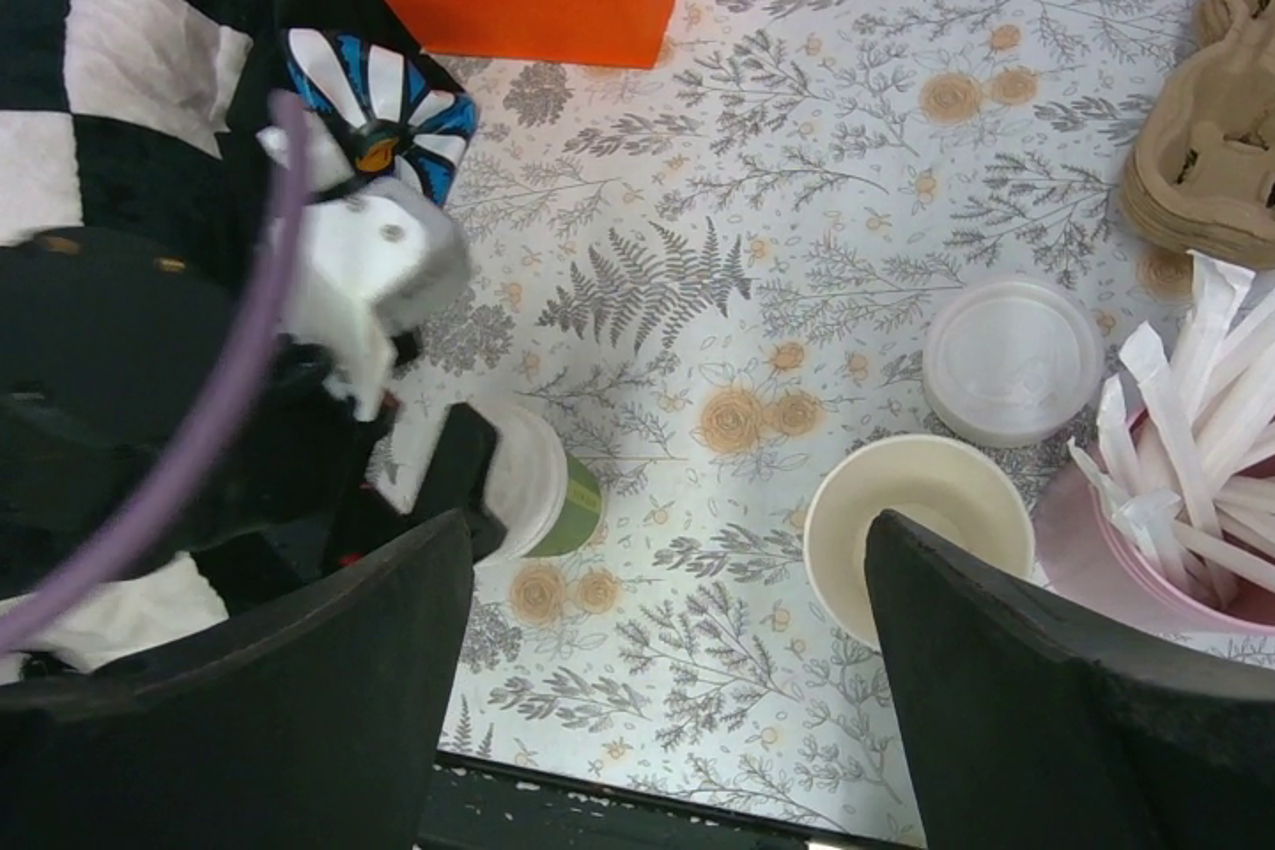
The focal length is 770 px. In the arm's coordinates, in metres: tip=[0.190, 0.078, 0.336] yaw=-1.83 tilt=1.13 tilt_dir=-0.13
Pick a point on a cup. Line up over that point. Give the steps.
Cup: pixel (916, 473)
Where the gripper would land: (818, 590)
Offset right in the image ≈ 0.054 m
Offset up in the image ≈ 0.041 m
Image right, in the arm's axes = (cos(yaw), sin(yaw)) = (cos(-1.83), sin(-1.83)) = (-0.256, -0.967)
Image up, in the arm's axes = (-sin(yaw), cos(yaw)) = (0.967, -0.256)
Move = offset right × image right + offset up × image up = 0.054 × (-0.256, -0.967) + 0.041 × (0.967, -0.256) = (0.026, -0.063) m
Goal = tip + move = (0.190, 0.078) + (0.026, -0.063) = (0.216, 0.015) m
Length of the move = √(0.026² + (-0.063)²) = 0.068 m
Already lined up (within 0.02 m)? 0.068 ≥ 0.02, so no
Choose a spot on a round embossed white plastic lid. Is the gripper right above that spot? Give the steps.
Round embossed white plastic lid: pixel (1015, 340)
Where the gripper would land: (818, 590)
Offset right in the image ≈ 0.119 m
Offset up in the image ≈ 0.134 m
Image right, in the arm's axes = (cos(yaw), sin(yaw)) = (cos(-1.83), sin(-1.83)) = (-0.256, -0.967)
Image up, in the arm's axes = (-sin(yaw), cos(yaw)) = (0.967, -0.256)
Move = offset right × image right + offset up × image up = 0.119 × (-0.256, -0.967) + 0.134 × (0.967, -0.256) = (0.099, -0.149) m
Goal = tip + move = (0.190, 0.078) + (0.099, -0.149) = (0.289, -0.071) m
Length of the move = √(0.099² + (-0.149)²) = 0.179 m
Lined up (within 0.02 m)? 0.179 ≥ 0.02, so no
